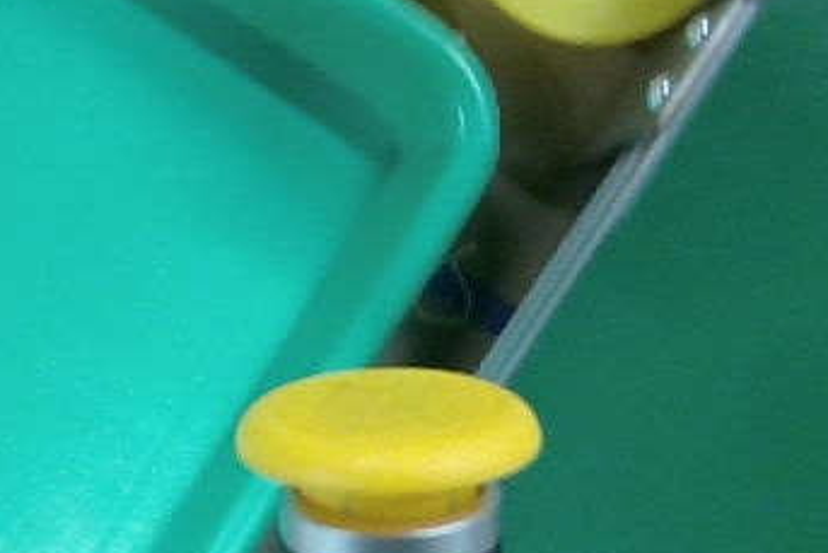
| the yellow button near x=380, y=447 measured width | 36 millimeters. |
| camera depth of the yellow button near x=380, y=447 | 130 millimeters. |
